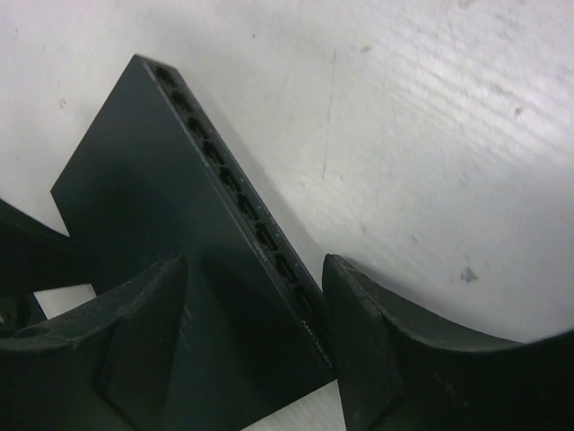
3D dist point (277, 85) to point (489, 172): 3 inches
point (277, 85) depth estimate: 6 inches
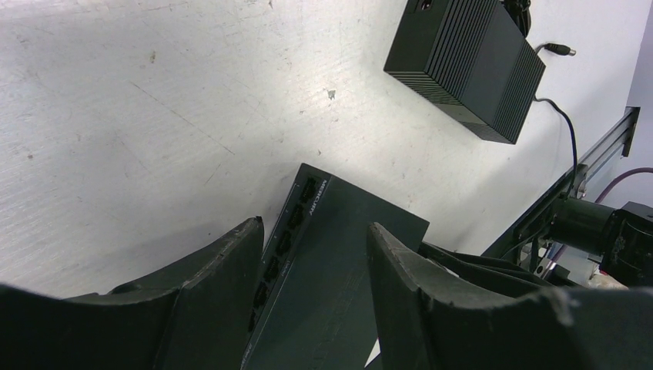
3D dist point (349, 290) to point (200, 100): 5 inches
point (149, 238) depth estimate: 5 inches
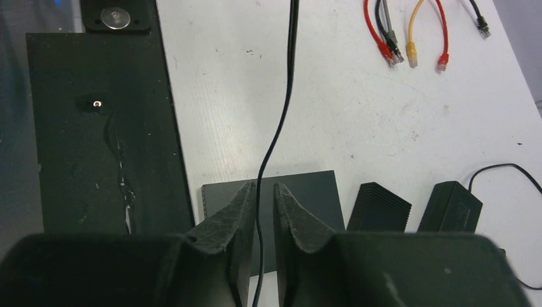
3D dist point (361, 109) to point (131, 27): 13 inches
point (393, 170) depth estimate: 16 inches
